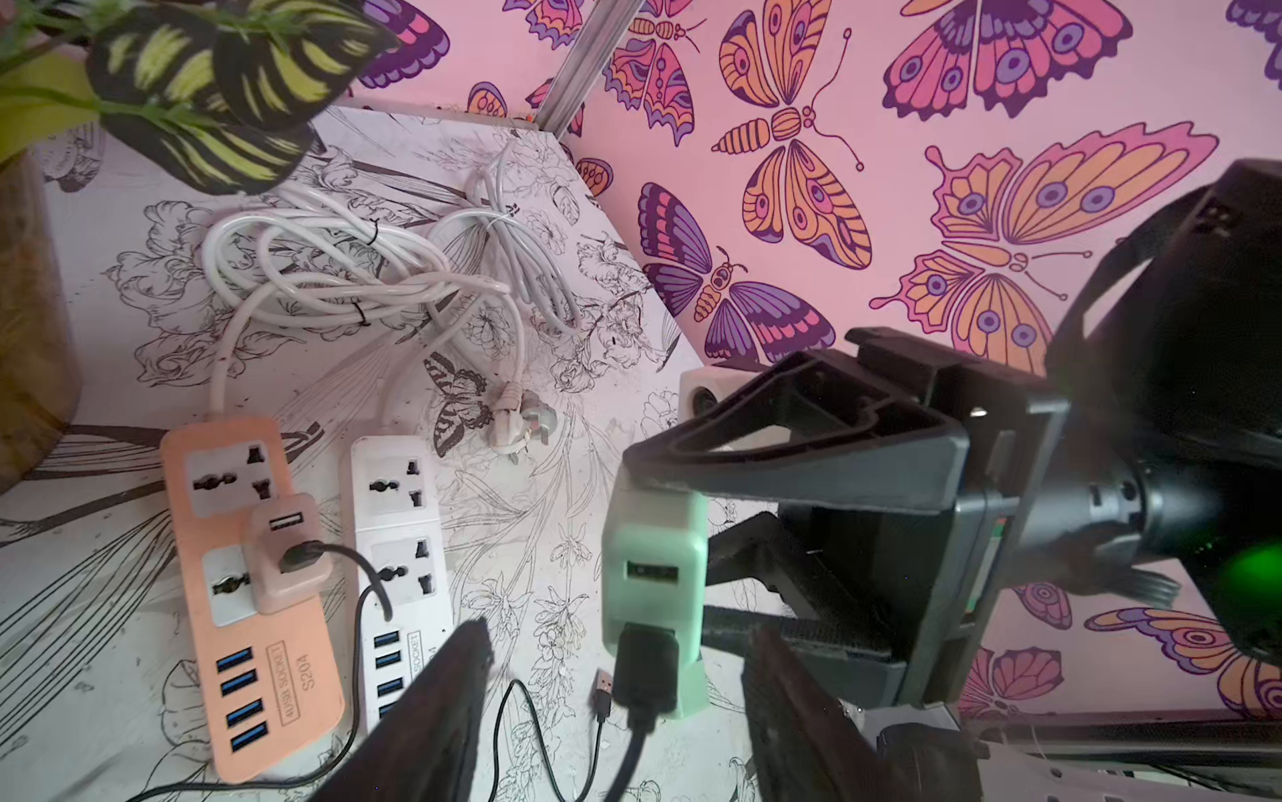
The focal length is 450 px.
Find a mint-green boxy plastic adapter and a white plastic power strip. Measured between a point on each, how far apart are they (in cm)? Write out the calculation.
Mint-green boxy plastic adapter: at (656, 522), depth ≈ 10.7 cm
White plastic power strip: at (389, 491), depth ≈ 27.9 cm
Offset across the image ≈ 15.4 cm
Depth offset = 27.9 - 10.7 = 17.2 cm
Straight-line distance = √(offset across the image² + depth offset²) = √(15.4² + 17.2²) = 23.1 cm
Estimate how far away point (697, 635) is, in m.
0.11
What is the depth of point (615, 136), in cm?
64.9
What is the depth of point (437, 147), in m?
0.50
